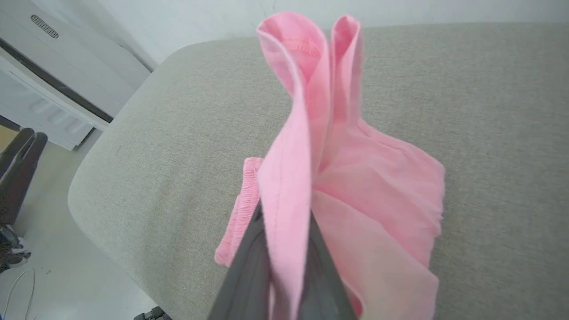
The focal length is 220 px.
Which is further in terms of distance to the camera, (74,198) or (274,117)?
(74,198)

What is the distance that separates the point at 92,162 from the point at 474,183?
2.202 feet

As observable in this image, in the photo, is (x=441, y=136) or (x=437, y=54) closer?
(x=441, y=136)

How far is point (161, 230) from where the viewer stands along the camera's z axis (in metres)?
0.284

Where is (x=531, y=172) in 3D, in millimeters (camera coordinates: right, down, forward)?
(188, -4, 158)

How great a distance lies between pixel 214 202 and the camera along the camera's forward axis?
10.46 inches

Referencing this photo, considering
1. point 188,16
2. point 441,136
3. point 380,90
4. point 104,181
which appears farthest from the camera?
point 188,16

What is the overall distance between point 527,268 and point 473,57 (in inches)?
8.62

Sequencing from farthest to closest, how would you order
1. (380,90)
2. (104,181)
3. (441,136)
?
(104,181) > (380,90) > (441,136)

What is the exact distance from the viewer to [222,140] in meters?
0.311

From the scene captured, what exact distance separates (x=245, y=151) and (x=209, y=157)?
5.8cm

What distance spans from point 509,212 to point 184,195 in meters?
0.327

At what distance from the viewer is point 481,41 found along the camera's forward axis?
0.239 meters

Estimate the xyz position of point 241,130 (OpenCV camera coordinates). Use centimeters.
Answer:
(-6.1, -6.6, 30.6)

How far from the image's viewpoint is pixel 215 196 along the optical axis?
0.881 ft

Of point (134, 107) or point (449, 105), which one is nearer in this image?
point (449, 105)

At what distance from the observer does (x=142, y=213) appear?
1.031 ft

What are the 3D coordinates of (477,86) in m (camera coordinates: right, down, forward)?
(0.190, -0.089, 0.209)

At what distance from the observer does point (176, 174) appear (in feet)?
1.044

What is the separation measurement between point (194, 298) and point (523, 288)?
0.878ft

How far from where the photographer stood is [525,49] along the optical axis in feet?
0.703

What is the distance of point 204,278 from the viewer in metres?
0.227

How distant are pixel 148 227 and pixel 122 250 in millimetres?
45
